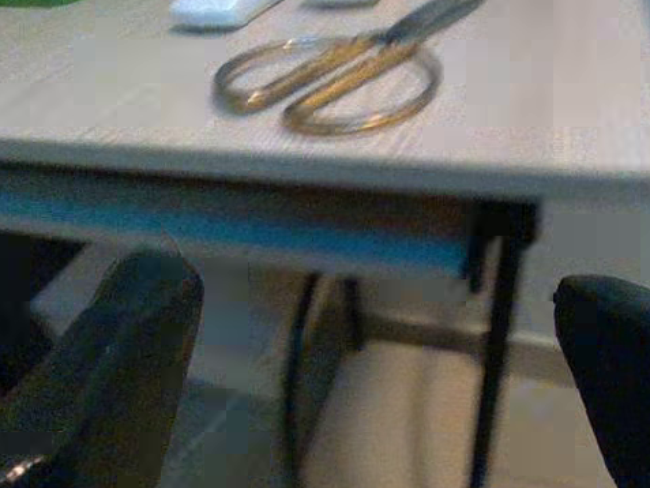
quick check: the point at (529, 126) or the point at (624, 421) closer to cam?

The point at (624, 421)

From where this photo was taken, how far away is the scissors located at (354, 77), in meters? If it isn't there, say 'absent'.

0.270 m

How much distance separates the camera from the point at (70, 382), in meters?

0.062 m

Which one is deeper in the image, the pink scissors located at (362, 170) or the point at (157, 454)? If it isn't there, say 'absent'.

absent

